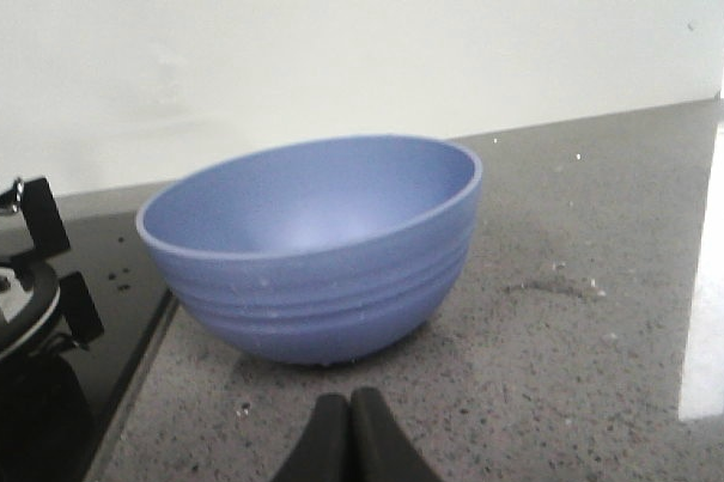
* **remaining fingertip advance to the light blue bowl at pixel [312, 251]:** 9cm
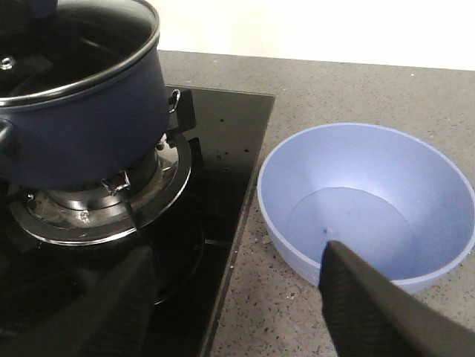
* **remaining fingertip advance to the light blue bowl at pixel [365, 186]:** 21cm
